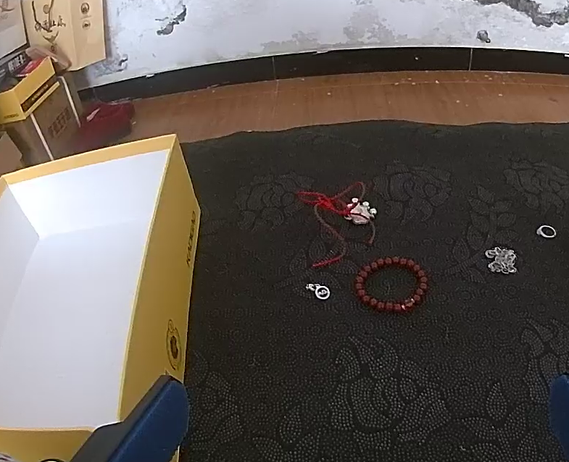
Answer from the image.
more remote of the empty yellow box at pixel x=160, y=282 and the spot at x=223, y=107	The spot at x=223, y=107
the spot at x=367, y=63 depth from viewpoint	165.0 cm
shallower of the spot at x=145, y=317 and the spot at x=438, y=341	The spot at x=145, y=317
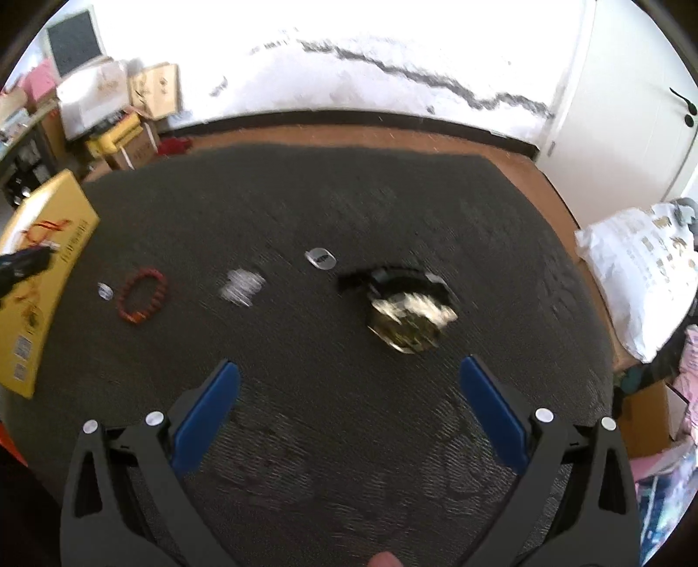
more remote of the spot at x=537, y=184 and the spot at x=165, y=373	The spot at x=537, y=184
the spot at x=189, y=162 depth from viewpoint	34.0 cm
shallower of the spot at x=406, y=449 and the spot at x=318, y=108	The spot at x=406, y=449
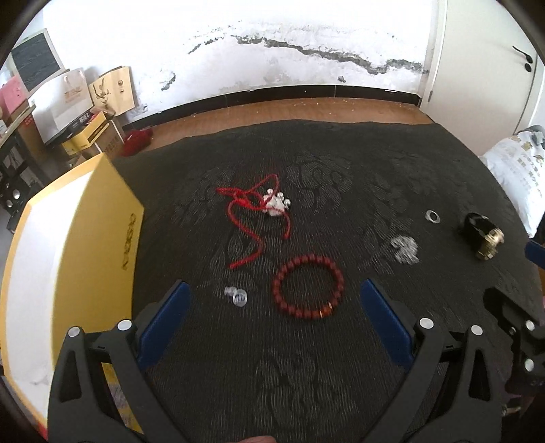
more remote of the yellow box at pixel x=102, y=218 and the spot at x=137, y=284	The spot at x=137, y=284
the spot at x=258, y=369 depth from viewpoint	14.7 cm
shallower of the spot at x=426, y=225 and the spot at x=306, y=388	The spot at x=306, y=388
